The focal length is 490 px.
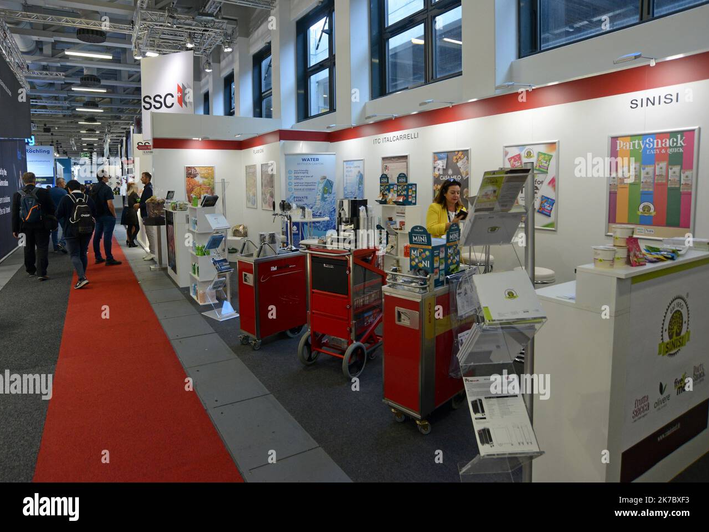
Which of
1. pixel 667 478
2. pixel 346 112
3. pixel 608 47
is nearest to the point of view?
pixel 667 478

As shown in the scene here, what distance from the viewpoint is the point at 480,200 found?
5.83ft

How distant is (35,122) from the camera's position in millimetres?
24633

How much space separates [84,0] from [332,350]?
34.6ft

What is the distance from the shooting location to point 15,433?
316cm

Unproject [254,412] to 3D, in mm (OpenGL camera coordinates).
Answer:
(-707, -1031, -3442)

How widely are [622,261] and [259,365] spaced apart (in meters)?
3.14

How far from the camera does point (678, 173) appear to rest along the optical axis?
4.11m

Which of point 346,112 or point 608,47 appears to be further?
point 346,112

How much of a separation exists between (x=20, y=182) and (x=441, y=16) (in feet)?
35.9

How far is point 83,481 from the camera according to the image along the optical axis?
2626 millimetres

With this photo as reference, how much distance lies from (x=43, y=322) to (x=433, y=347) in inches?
192

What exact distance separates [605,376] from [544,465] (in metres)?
0.59

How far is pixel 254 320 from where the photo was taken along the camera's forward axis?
4.78m

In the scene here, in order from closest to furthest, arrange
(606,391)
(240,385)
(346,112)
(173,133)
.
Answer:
(606,391) → (240,385) → (346,112) → (173,133)

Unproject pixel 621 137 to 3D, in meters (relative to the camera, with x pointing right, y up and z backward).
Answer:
(2.48, 1.19, -4.53)

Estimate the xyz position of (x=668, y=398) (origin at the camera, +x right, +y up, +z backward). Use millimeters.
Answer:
(1600, -675, -2483)

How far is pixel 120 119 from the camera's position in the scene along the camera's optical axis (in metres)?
24.3

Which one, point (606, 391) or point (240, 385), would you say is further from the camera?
point (240, 385)

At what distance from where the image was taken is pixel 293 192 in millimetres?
9230

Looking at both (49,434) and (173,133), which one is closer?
(49,434)

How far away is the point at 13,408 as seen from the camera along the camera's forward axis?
11.6 ft
